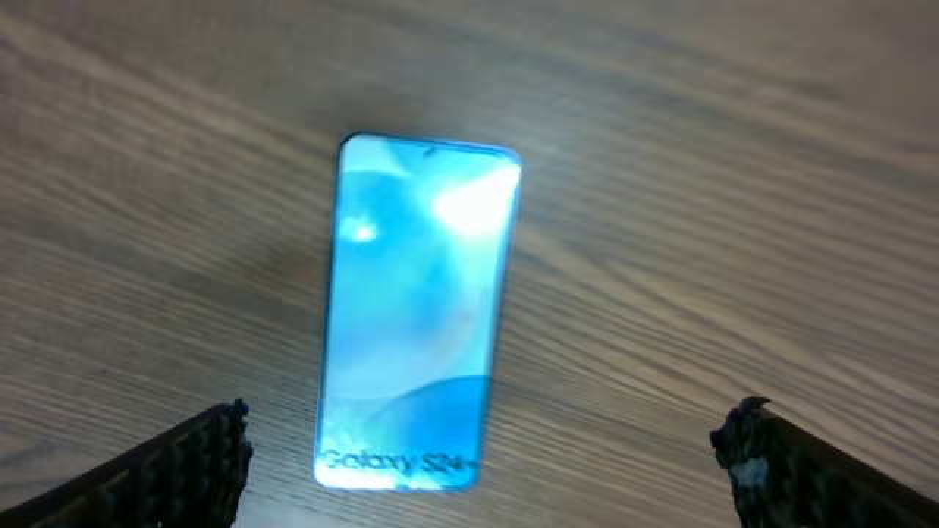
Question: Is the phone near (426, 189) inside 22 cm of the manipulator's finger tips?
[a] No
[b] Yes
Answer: b

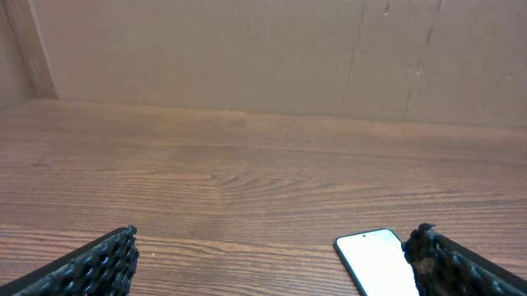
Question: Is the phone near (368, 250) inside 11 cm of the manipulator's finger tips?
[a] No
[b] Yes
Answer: a

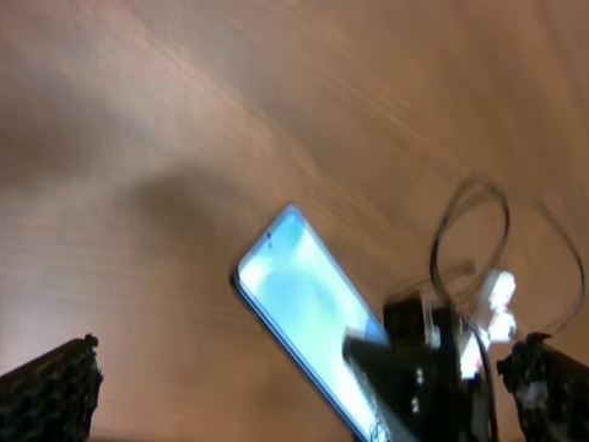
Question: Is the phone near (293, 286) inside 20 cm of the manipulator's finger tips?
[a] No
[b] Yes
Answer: b

